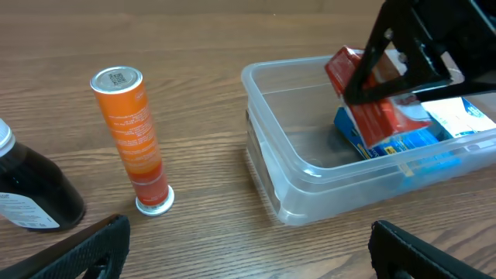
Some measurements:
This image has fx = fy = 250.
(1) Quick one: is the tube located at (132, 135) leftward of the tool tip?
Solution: yep
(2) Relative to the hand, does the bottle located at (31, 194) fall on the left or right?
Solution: left
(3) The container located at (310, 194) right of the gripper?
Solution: yep
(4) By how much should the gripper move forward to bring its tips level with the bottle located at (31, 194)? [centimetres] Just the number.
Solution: 6.5
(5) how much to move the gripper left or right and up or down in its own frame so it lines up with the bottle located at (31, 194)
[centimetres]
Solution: 14.8 to the left, then 3.5 down
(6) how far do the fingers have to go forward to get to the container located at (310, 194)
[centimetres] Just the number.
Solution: 7.9
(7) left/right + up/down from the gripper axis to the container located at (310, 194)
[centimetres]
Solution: 4.6 to the right, then 4.5 down
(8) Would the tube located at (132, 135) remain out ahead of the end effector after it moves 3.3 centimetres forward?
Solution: yep
